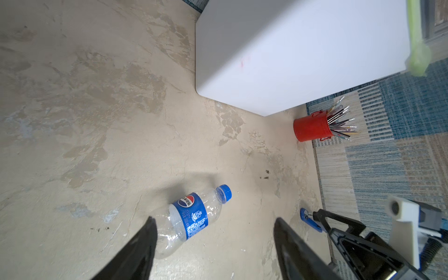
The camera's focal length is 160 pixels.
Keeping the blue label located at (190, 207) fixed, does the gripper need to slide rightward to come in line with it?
no
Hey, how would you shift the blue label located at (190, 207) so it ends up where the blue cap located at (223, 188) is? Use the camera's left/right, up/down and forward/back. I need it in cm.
right by 5.4cm, then up by 1.1cm, then forward by 5.7cm
